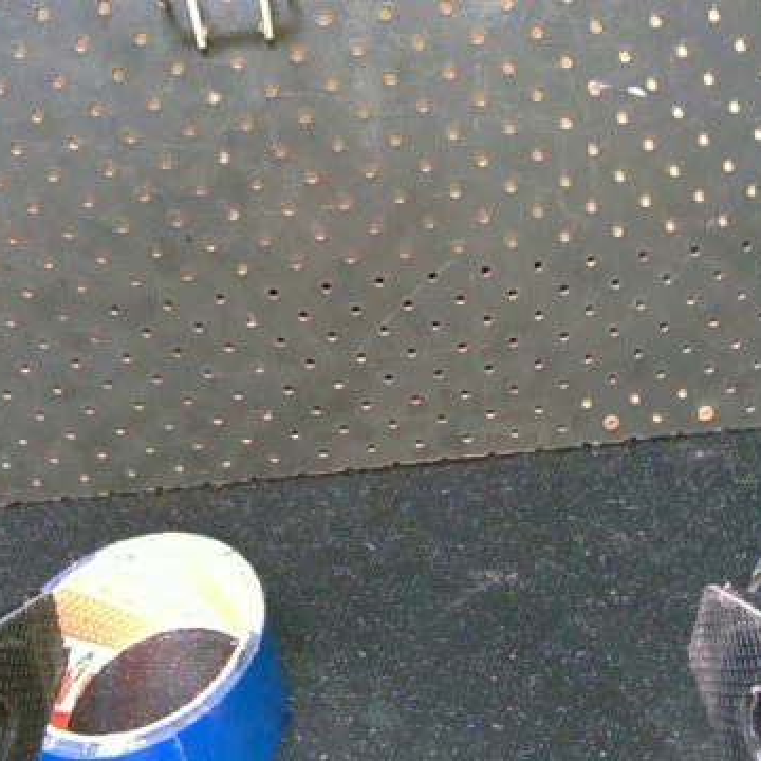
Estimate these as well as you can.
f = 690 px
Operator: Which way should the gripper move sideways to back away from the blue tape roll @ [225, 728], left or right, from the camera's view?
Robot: Right
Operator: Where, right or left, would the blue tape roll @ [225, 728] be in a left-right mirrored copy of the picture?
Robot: Right
